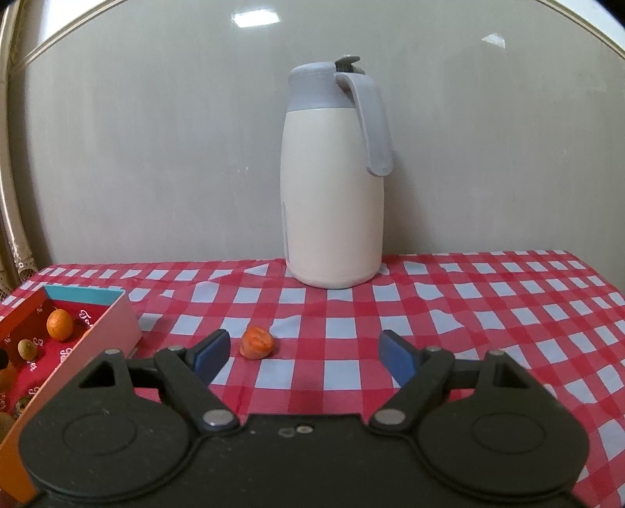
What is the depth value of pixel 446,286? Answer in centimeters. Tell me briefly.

The depth is 33.4 centimetres.

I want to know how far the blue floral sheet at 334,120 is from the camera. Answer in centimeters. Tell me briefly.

I can't find the blue floral sheet in this picture.

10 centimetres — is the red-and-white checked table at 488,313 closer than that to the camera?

No.

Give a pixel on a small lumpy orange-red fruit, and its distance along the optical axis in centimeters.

256,343, 24.2 centimetres

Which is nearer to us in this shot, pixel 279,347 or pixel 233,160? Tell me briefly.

It's pixel 279,347.

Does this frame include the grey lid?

Yes.

